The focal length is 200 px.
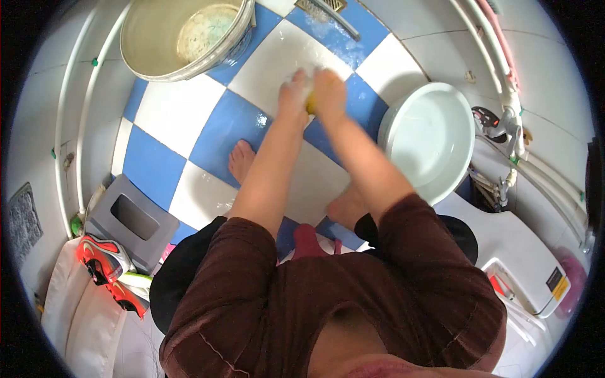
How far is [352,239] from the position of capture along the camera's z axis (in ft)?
2.589

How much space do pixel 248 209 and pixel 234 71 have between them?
365mm

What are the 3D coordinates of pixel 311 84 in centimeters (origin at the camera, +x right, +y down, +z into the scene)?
(1.4, -18.9, 32.5)

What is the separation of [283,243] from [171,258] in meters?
0.407

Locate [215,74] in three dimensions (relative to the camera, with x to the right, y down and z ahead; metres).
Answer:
(-0.233, -0.297, 0.415)

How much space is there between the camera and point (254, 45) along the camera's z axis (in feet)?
1.288

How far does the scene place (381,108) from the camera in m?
0.523

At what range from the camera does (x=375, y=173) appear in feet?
1.016

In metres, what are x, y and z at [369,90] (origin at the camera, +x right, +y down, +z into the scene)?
(0.193, -0.281, 0.494)

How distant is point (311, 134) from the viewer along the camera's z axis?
1.712 feet

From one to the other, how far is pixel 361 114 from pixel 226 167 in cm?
42.4

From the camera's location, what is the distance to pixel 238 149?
20.13 inches

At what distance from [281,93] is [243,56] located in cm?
21.0

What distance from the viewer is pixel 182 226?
60.8 cm

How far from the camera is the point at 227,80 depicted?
0.433 meters

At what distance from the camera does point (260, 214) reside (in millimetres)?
322

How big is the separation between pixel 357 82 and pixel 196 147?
0.503 metres
